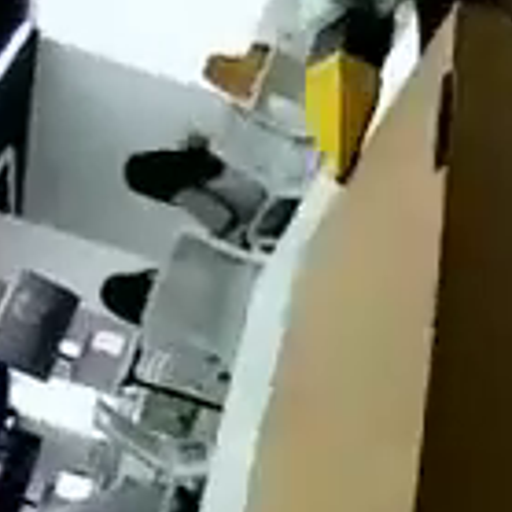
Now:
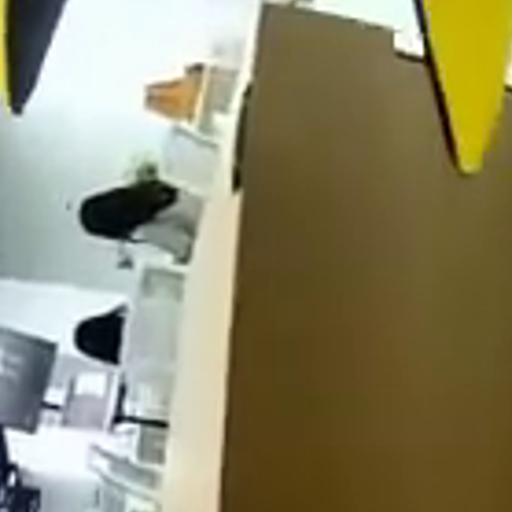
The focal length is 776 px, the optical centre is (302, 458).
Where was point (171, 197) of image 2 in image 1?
[217, 170]
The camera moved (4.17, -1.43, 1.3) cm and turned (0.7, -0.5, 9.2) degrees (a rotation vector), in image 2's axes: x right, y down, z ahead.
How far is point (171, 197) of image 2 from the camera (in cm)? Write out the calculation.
Match in image 1: (217, 170)
Lens distortion: too large to triangulate
Estimated depth ≈ 323.4 cm
